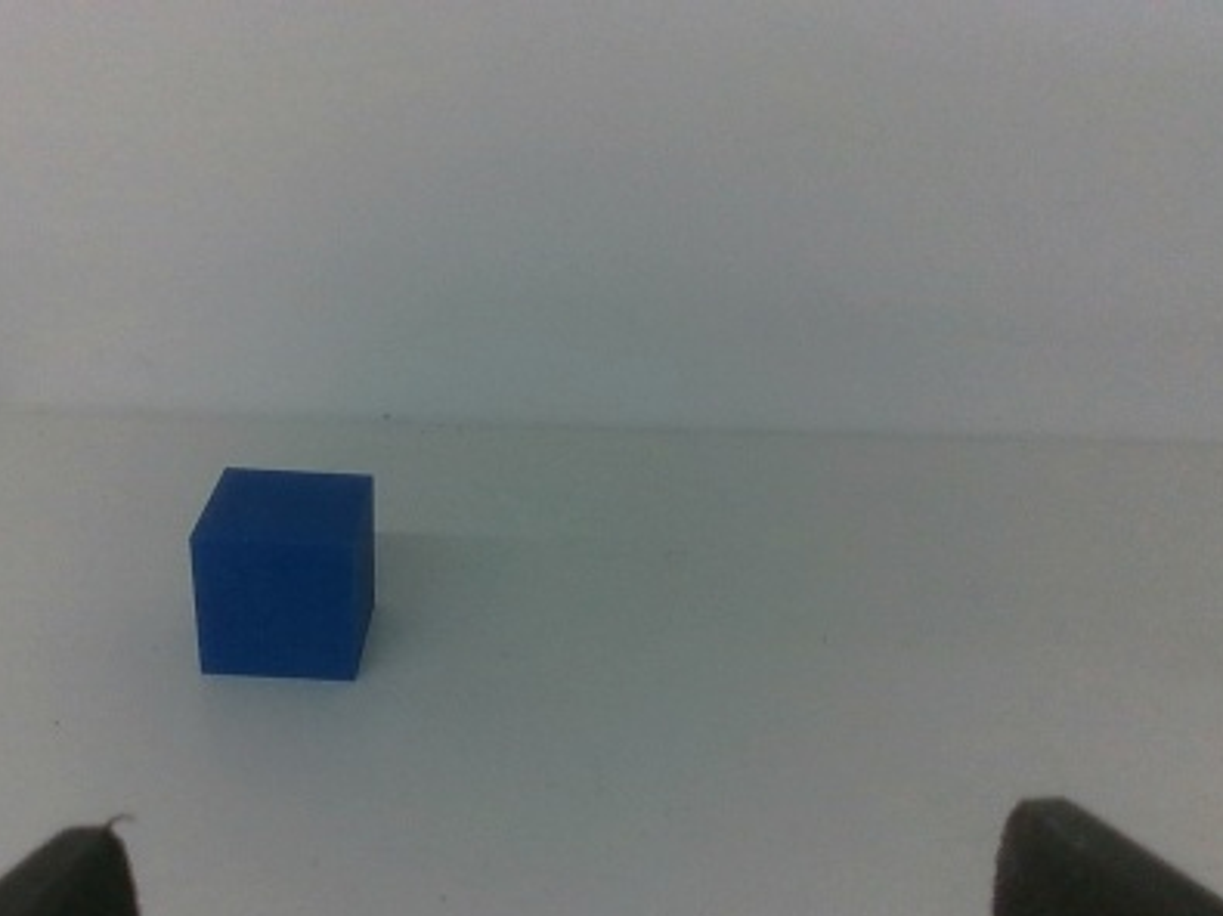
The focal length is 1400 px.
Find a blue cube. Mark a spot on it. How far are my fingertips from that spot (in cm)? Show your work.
Where the fingertips would meet: at (579, 900), depth ≈ 11.9 cm
Blue cube: at (283, 540), depth ≈ 43.2 cm
Ahead = object depth − fingertip depth = 43.2 − 11.9 = 31.3 cm
Right of the fingertips ≈ -8.1 cm
Down from the fingertips ≈ -3.6 cm
Straight-line distance = √(ahead² + right² + down²) = √(31.3² + (-8.1)² + (-3.6)²) = 32.5 cm
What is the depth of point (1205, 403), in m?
0.644
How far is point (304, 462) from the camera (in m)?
0.598
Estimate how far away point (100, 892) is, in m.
0.107
